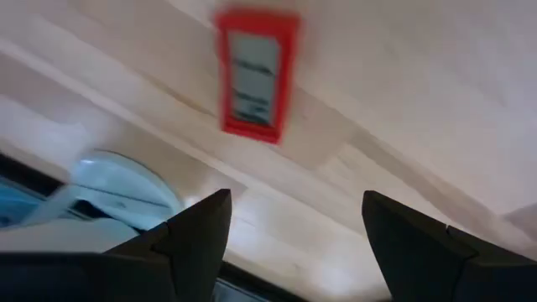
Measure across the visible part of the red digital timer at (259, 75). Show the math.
Actual size ≈ 3.5 cm
Edges: (220, 70), (291, 79)
Size in the image = √((291 − 220)² + (79 − 70)²) = 72 px
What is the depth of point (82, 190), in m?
0.249
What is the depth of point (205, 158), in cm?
19.6
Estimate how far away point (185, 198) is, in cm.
24.0
